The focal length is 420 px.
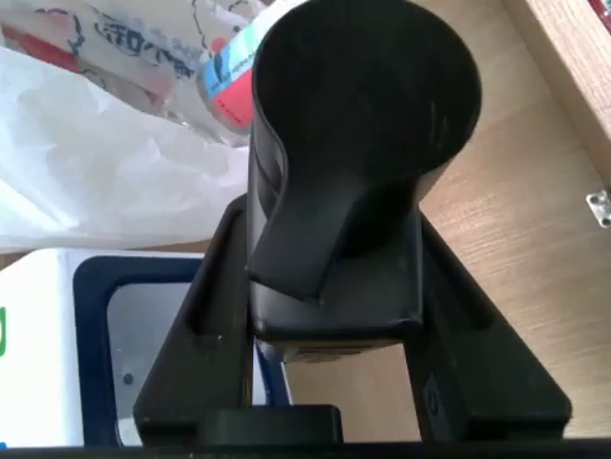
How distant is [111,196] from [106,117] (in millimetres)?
32

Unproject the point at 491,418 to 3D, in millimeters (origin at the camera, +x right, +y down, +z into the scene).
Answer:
(30, 31, 68)

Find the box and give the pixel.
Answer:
(68, 344)

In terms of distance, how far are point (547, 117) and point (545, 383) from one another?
1.173ft

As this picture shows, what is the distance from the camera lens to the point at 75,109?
5.88 inches

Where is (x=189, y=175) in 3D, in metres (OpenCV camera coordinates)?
(-0.056, -0.026, 0.195)

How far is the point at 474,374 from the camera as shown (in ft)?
0.245

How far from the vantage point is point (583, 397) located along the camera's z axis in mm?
348

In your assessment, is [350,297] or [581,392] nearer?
[350,297]

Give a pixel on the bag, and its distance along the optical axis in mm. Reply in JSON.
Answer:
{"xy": [43, 140], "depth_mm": 138}

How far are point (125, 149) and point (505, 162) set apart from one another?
34.2 centimetres

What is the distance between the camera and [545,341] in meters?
0.368

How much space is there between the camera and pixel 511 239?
0.387 m

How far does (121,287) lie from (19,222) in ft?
0.150

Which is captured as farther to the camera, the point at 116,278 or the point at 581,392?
the point at 581,392

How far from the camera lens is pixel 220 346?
79mm

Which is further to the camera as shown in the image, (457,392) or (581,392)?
(581,392)

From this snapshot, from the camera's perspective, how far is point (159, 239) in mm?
194

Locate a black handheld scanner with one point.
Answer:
[367, 115]

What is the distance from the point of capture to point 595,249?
0.343 meters
